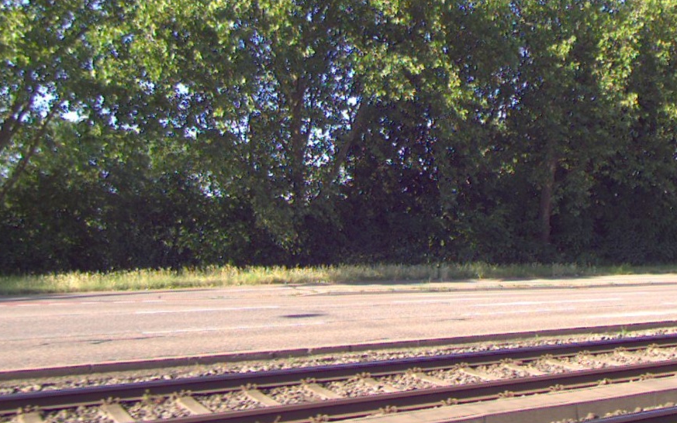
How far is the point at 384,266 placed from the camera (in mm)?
26055

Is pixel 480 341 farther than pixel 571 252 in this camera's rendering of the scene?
No

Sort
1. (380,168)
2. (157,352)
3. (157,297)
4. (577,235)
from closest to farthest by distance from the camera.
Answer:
(157,352) → (157,297) → (380,168) → (577,235)

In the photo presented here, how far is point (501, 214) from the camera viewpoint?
3358 centimetres

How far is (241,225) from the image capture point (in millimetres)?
28431

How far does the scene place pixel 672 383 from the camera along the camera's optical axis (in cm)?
704

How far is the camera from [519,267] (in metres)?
28.6

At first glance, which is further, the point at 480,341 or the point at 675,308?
the point at 675,308

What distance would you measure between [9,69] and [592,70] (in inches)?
942

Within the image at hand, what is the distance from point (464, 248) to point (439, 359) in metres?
23.7

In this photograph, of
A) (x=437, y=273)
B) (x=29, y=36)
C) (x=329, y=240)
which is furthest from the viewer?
(x=329, y=240)

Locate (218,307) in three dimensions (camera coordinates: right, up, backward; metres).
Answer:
(-2.38, -1.83, -15.20)

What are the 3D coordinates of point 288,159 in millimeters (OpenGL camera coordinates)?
(-1923, 1907, -29518)

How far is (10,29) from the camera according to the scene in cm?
1820

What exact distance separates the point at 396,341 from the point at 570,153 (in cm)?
3154

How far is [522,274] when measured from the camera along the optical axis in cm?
2642

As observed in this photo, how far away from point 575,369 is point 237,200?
73.0ft

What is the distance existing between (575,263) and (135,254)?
59.2ft

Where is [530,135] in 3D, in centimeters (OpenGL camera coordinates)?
(1004, 379, -3976)

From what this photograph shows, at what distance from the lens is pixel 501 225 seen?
32534 mm

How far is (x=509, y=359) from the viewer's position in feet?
29.4

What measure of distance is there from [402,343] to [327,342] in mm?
1036
